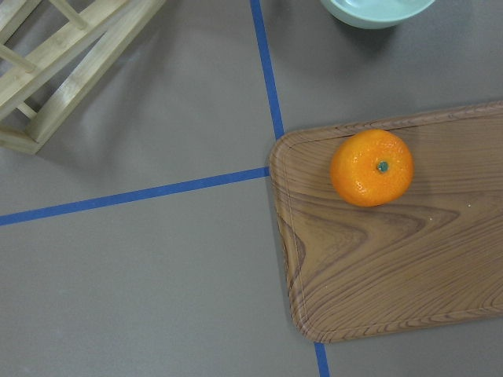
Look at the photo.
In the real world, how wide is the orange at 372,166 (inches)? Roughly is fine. About 3 inches.
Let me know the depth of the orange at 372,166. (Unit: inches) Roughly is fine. 13 inches from the camera.
